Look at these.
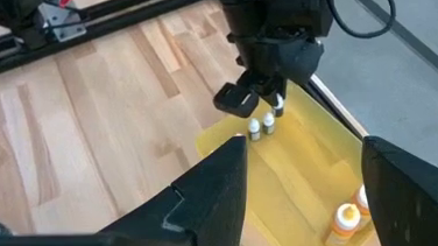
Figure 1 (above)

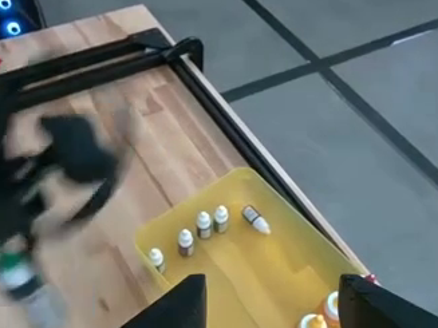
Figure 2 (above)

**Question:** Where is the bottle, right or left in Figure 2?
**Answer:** left

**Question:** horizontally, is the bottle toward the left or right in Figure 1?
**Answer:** right

